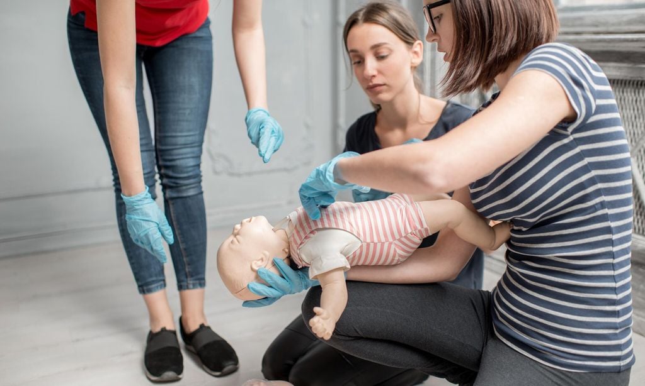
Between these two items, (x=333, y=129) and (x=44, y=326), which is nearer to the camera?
(x=44, y=326)

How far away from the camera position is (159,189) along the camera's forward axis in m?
3.01

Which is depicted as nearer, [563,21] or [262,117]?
[262,117]

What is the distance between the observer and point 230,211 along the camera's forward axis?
311 cm

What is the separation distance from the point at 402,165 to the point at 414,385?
35.3 inches

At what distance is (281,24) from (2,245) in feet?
5.63

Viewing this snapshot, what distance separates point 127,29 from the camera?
1261 millimetres

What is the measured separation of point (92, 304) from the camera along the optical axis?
2.22 metres

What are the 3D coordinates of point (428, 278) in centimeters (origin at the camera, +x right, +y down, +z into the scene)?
(23, 19, 126)

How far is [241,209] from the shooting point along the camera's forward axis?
3143mm

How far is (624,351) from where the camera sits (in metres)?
1.03

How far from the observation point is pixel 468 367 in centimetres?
122

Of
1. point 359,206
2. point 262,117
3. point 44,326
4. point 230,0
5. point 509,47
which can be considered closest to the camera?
point 509,47

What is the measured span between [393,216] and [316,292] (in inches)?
9.2

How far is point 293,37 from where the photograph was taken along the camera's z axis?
3.06m

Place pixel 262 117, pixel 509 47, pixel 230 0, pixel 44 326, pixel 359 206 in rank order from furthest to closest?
pixel 230 0 → pixel 44 326 → pixel 262 117 → pixel 359 206 → pixel 509 47

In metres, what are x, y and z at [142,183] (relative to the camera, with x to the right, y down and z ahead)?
(-0.43, -0.02, 1.41)

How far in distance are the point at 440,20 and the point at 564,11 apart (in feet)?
4.59

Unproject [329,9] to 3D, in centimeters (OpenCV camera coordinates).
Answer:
(4, -99, 314)

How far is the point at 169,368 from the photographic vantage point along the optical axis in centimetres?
165

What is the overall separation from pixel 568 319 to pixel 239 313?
1.30m

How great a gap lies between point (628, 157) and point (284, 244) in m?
0.69
